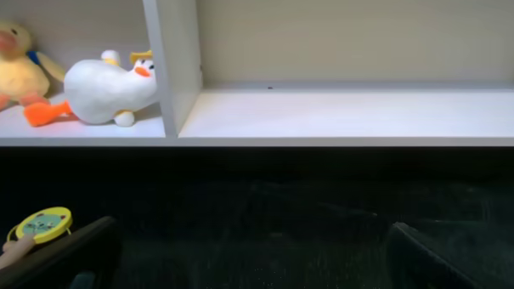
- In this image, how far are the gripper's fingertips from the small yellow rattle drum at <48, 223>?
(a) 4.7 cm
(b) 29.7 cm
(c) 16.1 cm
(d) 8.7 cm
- b
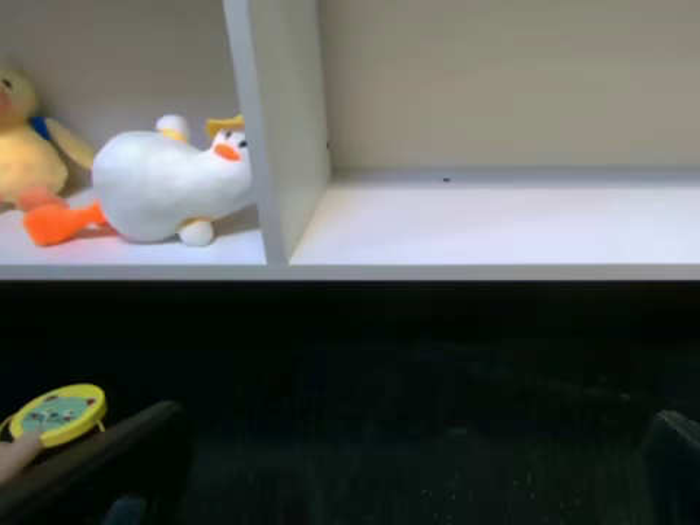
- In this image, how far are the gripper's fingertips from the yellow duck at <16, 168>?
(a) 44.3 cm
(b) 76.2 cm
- a
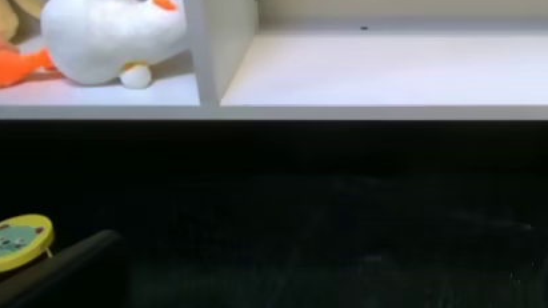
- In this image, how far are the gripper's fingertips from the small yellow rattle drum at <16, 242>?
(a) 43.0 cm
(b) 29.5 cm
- b
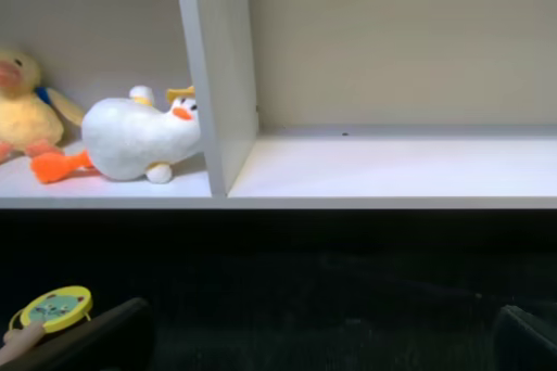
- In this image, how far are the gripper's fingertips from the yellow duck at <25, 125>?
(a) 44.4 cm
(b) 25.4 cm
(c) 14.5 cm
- a
